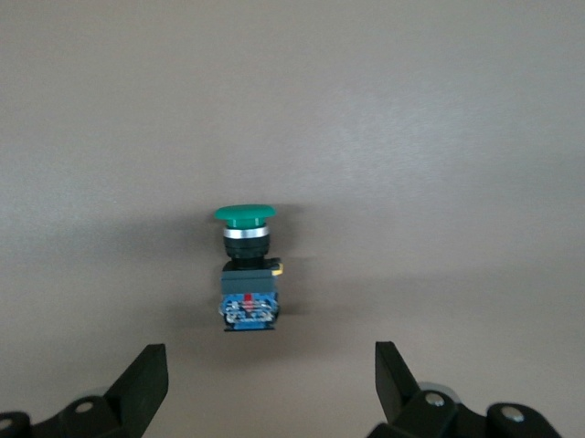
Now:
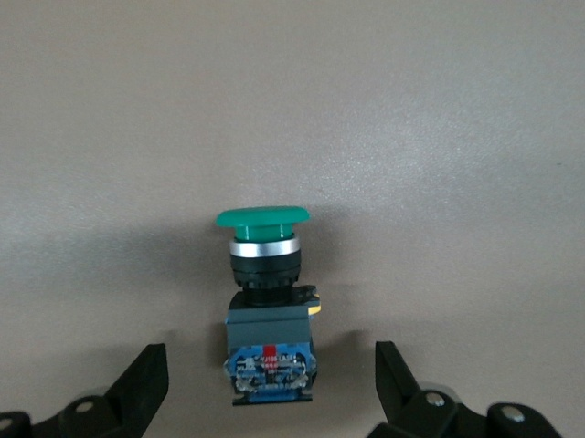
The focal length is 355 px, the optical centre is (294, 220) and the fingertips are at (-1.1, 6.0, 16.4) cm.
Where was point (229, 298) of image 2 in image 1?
[223, 264]
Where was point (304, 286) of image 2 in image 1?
[271, 258]
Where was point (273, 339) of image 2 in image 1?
[250, 290]
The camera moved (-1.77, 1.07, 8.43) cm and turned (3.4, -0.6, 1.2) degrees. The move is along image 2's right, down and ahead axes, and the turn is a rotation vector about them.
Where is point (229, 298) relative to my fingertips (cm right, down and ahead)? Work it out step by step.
In image 1: (223, 264)
Lens distortion: small
Corrected for the turn = (223, 264) rotated by (-3.4, 0.6, -1.2) degrees = (227, 287)
Parallax in y = 287 - 298 = -11 px
Pixels from centre = 287 - 220 = 67 px
Depth = (focal length * move down - pixels from centre * move ahead) / parallax = (355 * 1.07 - 67 * 8.43) / (-11) = (379.85 - 564.81) / (-11) = -184.96 / (-11) = 16.8 cm
Right of the camera = (x - centre x) * depth / focal length = (229 - 294) * 16.8 / 355 = -3.1 cm
Down from the camera = (y - centre y) * depth / focal length = (298 - 220) * 16.8 / 355 = 3.7 cm
Offset = (right, down, depth) - fingertips = (-3.1, 3.7, 16.8) - (-1.1, 6.0, 16.4) = (-2.0, -2.3, 0.4) cm
Would the fingertips close on that exact spot? no
